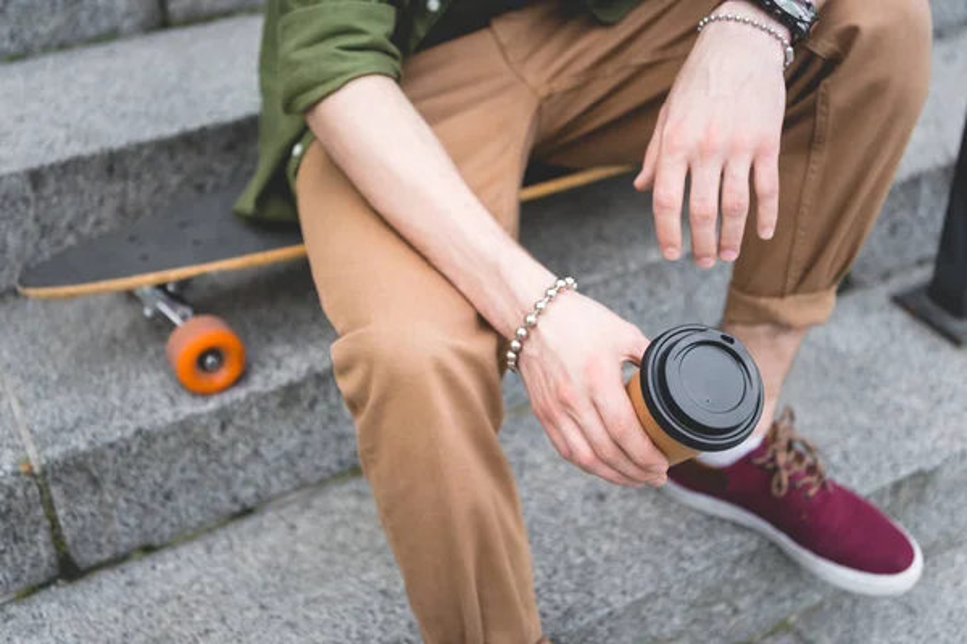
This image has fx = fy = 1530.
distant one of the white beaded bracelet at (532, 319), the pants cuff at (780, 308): pants cuff
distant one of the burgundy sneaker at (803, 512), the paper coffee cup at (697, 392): burgundy sneaker
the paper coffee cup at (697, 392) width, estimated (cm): 9
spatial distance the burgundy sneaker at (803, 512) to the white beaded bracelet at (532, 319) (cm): 41
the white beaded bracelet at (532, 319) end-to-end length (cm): 8
